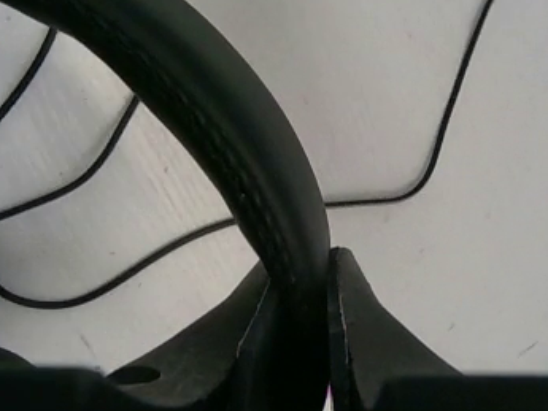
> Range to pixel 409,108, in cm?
32.5
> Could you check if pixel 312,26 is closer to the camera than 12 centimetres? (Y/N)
N.
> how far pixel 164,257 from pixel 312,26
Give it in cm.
13.0
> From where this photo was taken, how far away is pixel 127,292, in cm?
29.0
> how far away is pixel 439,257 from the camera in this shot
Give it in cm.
34.8
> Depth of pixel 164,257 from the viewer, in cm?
29.3
